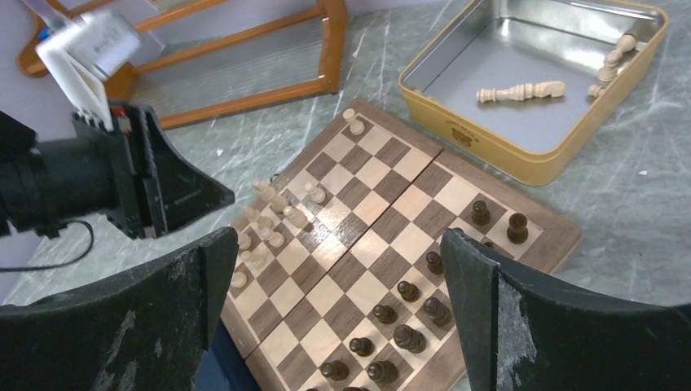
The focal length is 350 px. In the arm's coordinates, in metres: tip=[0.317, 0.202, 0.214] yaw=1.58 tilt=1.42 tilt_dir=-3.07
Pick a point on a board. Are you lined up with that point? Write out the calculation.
Board: at (293, 315)
Going straight down, the gripper lands at: (425, 319)
Offset right in the image: about -0.126 m
Offset up in the image: about 0.012 m
Image right, in the arm's axes = (cos(yaw), sin(yaw)) = (cos(1.58), sin(1.58)) = (-0.009, 1.000)
Image up, in the arm's axes = (-sin(yaw), cos(yaw)) = (-1.000, -0.009)
Move = offset right * image right + offset up * image up = -0.126 * (-0.009, 1.000) + 0.012 * (-1.000, -0.009) = (-0.011, -0.126) m
New position = tip + move = (0.317, 0.202) + (-0.011, -0.126) = (0.306, 0.076) m
Distance to move = sqrt((-0.011)^2 + (-0.126)^2) = 0.126 m
Lined up (within 0.02 m)? 0.126 >= 0.02, so no
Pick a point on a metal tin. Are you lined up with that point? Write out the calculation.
Metal tin: at (512, 42)
Going straight down, the gripper lands at: (425, 319)
Offset right in the image: about 0.135 m
Offset up in the image: about 0.310 m
Image right, in the arm's axes = (cos(yaw), sin(yaw)) = (cos(1.58), sin(1.58)) = (-0.009, 1.000)
Image up, in the arm's axes = (-sin(yaw), cos(yaw)) = (-1.000, -0.009)
Move = offset right * image right + offset up * image up = 0.135 * (-0.009, 1.000) + 0.310 * (-1.000, -0.009) = (-0.311, 0.132) m
New position = tip + move = (0.317, 0.202) + (-0.311, 0.132) = (0.006, 0.334) m
Distance to move = sqrt((-0.311)^2 + 0.132^2) = 0.338 m
Lined up (within 0.02 m)? 0.338 >= 0.02, so no
